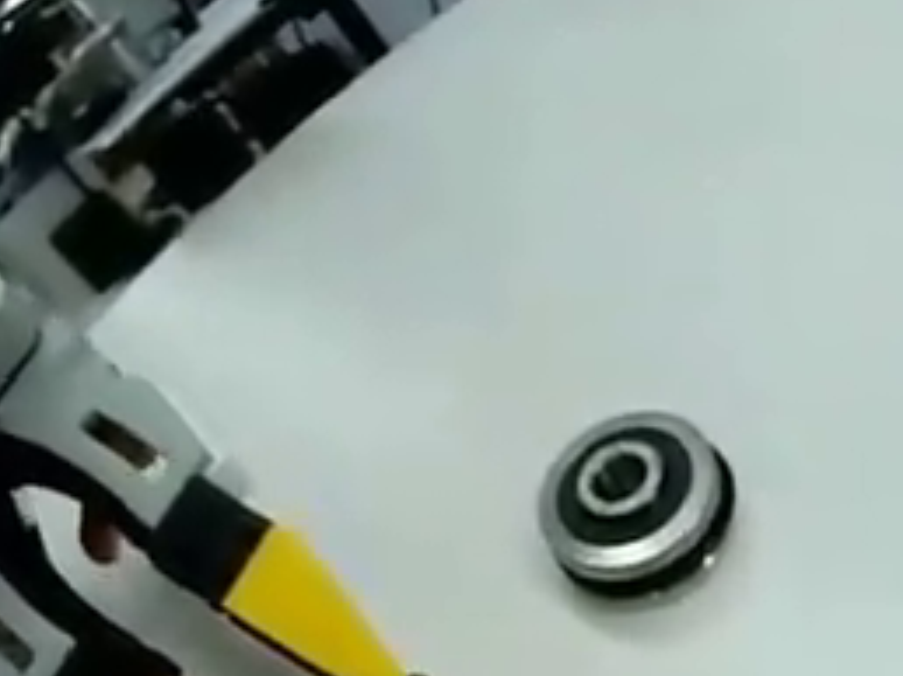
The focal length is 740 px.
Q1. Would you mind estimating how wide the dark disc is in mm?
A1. The width of the dark disc is 41 mm.

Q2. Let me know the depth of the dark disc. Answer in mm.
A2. Looking through the camera, the dark disc is about 148 mm away.

